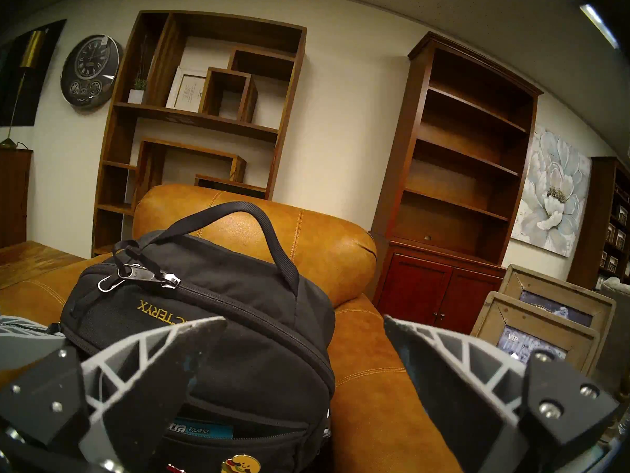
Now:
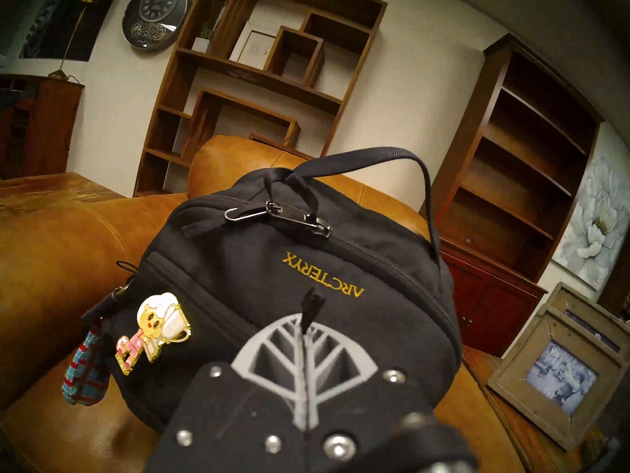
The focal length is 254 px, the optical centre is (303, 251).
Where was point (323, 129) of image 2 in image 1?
[266, 159]
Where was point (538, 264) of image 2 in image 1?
[498, 246]
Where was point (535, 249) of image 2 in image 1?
[492, 233]
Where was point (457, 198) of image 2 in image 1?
[406, 202]
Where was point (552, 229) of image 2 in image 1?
[505, 210]
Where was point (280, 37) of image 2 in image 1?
[210, 78]
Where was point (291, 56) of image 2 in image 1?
[224, 94]
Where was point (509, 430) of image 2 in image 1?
hidden
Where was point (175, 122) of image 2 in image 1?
[123, 174]
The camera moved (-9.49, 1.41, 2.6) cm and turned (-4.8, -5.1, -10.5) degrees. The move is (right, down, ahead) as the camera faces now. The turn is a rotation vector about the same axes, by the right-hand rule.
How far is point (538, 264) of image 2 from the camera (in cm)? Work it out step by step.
Same point in image 1: (498, 246)
Lens distortion: too large to triangulate
Depth by eye ≈ 150.2 cm
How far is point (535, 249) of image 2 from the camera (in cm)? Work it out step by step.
Same point in image 1: (492, 233)
Lens distortion: too large to triangulate
Depth by eye ≈ 157.3 cm
